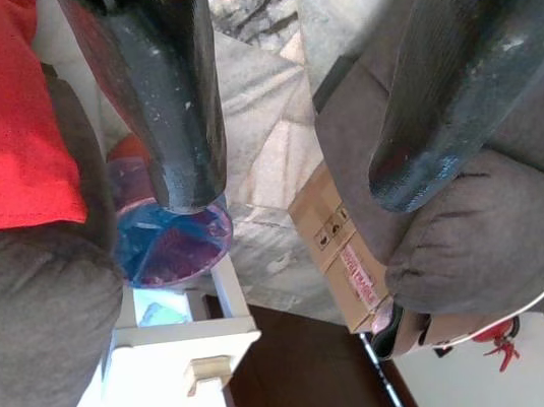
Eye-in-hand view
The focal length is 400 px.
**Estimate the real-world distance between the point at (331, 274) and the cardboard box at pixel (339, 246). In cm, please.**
Close to 8.0 cm.

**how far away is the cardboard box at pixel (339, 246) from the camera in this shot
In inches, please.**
About 41.5 in.

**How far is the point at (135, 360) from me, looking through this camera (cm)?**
The camera is 89.7 cm from the point at (135, 360).

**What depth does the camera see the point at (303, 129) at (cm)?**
Roughly 105.1 cm from the viewpoint.

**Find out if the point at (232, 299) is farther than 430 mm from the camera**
yep

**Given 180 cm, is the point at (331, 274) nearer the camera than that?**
yep

